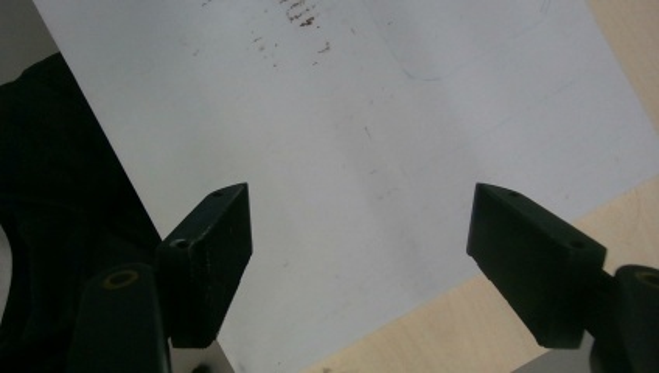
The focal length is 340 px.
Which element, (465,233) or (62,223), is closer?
(465,233)

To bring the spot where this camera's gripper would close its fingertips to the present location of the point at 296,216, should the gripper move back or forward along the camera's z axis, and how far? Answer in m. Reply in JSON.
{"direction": "forward", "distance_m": 0.233}

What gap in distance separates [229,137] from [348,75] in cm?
13.8

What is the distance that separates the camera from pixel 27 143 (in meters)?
0.443

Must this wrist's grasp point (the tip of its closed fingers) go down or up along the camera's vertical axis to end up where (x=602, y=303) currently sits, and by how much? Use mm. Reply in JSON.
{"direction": "down", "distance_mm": 17}

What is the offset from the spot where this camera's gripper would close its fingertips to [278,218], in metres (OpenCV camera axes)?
(-0.060, 0.026, 0.232)

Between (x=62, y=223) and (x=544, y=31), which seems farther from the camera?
(x=62, y=223)

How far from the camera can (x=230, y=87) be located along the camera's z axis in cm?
34.5

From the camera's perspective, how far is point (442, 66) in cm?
34.6

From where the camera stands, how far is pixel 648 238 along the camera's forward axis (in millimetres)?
346

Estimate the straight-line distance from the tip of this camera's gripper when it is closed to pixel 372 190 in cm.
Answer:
23.6

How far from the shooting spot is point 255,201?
34.5cm

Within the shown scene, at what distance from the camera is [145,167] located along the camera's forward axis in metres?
0.345

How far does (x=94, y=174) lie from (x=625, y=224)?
2.101ft

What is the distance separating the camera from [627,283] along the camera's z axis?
0.208 feet

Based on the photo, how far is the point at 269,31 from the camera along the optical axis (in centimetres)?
34.6

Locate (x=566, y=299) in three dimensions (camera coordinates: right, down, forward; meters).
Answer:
(0.050, 0.024, 0.071)

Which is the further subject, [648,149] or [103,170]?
[103,170]

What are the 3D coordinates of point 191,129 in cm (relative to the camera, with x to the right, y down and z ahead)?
(-14.0, -5.8, 34.5)

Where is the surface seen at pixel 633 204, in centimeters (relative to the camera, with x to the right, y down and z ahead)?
(31.4, 1.9, 34.6)

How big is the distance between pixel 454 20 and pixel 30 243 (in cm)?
56.5

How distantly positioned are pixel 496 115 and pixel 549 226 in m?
0.307

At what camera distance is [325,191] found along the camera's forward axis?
34.5cm

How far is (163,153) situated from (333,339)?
0.258 m

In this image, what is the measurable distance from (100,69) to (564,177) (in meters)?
0.493
